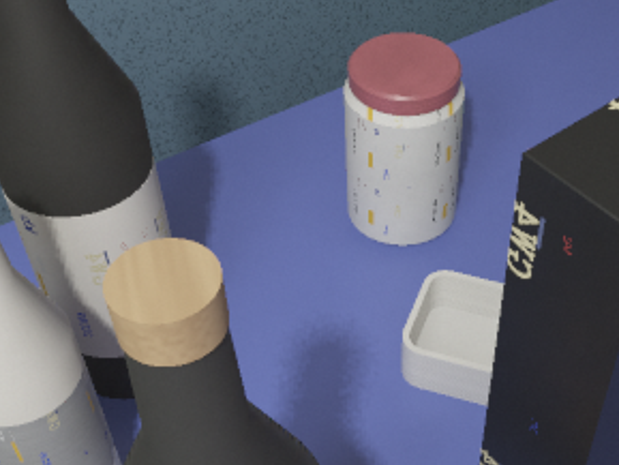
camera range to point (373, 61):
24.5in
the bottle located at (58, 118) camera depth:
18.5in
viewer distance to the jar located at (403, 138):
24.1in
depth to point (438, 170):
25.1in
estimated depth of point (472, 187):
28.5in
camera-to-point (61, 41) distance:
18.1in
